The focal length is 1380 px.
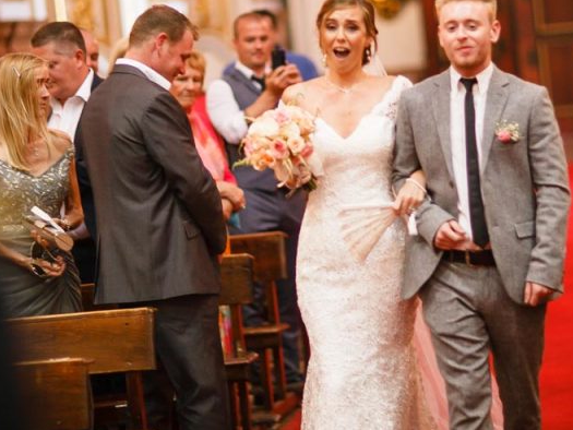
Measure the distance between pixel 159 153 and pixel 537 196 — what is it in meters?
1.42

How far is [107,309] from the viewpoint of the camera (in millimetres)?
5515

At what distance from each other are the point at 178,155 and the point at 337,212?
2.16 feet

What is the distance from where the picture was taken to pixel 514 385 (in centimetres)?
498

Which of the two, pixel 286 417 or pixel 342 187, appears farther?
pixel 286 417

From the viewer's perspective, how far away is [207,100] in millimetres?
8277

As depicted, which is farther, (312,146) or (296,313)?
(296,313)

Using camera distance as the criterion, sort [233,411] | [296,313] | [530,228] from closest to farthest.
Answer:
[530,228] < [233,411] < [296,313]

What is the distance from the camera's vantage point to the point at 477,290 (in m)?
4.88

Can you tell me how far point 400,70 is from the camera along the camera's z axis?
71.9ft

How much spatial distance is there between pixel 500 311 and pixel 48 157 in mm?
2014

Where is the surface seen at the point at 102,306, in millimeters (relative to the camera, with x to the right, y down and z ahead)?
(-731, 360, 5500)

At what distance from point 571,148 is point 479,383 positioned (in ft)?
46.8

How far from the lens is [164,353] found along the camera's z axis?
5.37 metres

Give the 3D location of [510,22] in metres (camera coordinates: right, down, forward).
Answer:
(3.06, -2.63, 18.67)

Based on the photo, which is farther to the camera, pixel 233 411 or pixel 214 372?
pixel 233 411

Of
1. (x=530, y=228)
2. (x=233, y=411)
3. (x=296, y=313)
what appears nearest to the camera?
(x=530, y=228)

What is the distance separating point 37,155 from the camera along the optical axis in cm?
569

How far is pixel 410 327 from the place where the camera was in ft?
17.4

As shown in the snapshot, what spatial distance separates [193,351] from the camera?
5339 mm

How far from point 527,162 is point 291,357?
3.55 metres

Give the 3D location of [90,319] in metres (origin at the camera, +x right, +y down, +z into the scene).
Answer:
(-0.71, 0.38, 5.01)

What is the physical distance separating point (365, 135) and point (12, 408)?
13.3 ft
